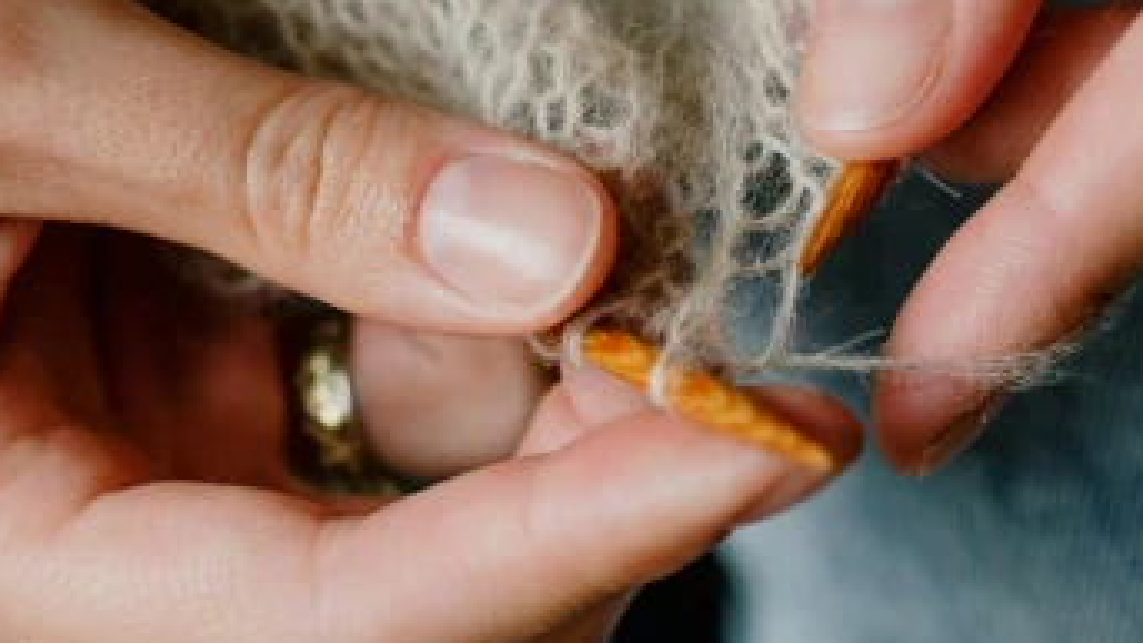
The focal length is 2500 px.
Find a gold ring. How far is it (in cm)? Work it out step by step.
Position in the image: (328, 411)
Endpoints: (304, 308), (348, 498)
Apparent span = √((348 - 304)² + (498 - 308)²) = 195 px
Physical span ≈ 1.6 cm
Distance from the camera = focal length · physical span / apparent span = 2500 · 1.6 / 195 = 20.5 cm
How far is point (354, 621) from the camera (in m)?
0.172
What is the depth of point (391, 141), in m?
0.168
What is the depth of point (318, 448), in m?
0.207
